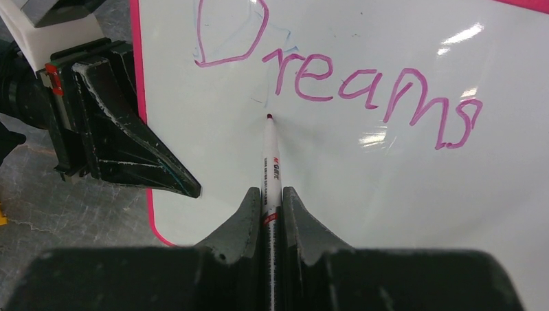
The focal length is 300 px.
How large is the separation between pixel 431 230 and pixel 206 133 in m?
0.170

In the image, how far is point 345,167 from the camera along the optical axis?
0.193 meters

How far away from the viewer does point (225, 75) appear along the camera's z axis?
0.184m

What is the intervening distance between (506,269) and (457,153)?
100mm

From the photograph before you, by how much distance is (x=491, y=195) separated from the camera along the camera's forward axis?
0.174 metres

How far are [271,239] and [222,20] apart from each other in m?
0.125

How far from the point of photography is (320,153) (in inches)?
7.61

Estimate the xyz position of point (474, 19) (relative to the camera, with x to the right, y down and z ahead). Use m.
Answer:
(0.091, -0.062, 0.134)

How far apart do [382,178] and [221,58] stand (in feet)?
0.411

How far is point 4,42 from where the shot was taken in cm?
23.3

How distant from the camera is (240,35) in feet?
0.553

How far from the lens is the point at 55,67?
0.587 ft

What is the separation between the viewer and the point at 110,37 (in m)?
0.376

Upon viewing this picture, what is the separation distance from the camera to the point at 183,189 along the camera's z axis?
24.3 cm

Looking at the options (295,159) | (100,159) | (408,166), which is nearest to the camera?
(408,166)

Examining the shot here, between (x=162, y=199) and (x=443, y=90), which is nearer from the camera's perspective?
(x=443, y=90)

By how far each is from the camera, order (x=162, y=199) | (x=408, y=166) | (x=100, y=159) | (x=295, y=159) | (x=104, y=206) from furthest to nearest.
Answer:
(x=104, y=206) > (x=162, y=199) > (x=100, y=159) > (x=295, y=159) > (x=408, y=166)

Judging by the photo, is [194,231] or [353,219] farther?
[194,231]

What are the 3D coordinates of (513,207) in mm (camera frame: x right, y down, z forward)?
(142, 31, 173)

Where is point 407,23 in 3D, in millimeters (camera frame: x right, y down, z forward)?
(64, -63, 142)

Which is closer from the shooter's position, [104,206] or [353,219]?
[353,219]

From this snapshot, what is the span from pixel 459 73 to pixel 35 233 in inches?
16.83

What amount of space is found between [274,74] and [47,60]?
0.143m
